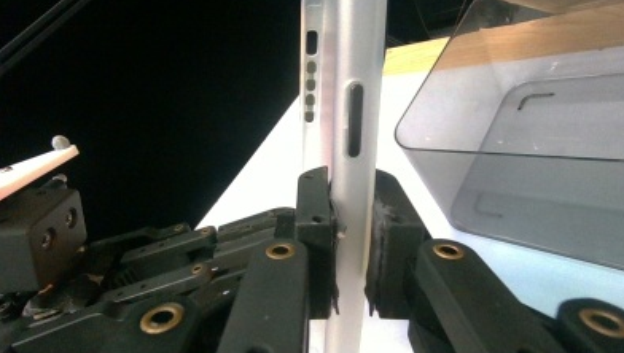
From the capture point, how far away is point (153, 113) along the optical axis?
79.1 centimetres

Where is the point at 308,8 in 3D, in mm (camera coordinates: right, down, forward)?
(-2, -82, 169)

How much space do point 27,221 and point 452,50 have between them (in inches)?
10.69

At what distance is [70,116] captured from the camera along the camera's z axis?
2.278 ft

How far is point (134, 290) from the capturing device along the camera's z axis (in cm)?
14.1

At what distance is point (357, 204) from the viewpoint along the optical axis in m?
0.08

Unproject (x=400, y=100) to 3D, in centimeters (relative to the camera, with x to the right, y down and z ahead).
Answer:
(10.6, -9.1, 41.7)

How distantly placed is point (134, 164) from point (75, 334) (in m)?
0.73

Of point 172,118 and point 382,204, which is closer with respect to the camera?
point 382,204

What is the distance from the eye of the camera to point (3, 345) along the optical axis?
0.12m

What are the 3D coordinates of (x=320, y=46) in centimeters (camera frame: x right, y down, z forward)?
(0.4, -6.2, 16.5)

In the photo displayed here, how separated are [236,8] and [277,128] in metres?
0.50

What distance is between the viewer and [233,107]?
907 mm

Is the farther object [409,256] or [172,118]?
[172,118]

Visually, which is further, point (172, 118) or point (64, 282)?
point (172, 118)

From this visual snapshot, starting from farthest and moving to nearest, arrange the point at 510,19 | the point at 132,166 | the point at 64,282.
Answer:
the point at 132,166 > the point at 510,19 > the point at 64,282

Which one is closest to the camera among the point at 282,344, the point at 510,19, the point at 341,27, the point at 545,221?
the point at 282,344

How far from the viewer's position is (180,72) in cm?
82.0

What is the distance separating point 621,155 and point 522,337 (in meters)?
0.26

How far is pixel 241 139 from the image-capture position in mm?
925

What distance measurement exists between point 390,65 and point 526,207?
0.37 m

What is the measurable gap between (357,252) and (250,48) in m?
0.94

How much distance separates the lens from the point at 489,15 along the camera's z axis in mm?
274
